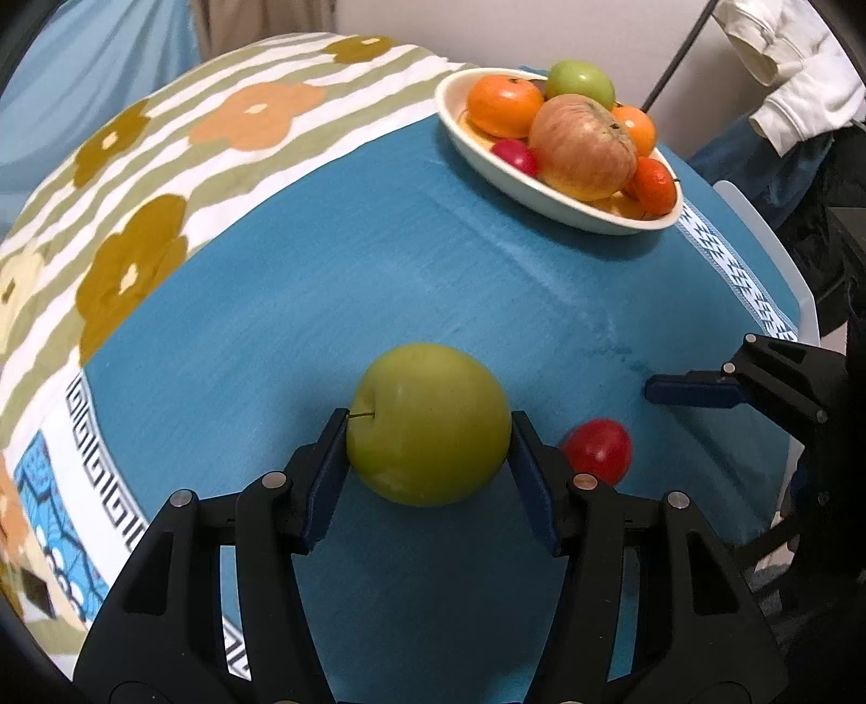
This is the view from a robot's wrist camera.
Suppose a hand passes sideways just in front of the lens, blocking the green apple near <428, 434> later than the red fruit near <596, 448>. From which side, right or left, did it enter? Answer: Right
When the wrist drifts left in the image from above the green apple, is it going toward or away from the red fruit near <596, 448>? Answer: Away from
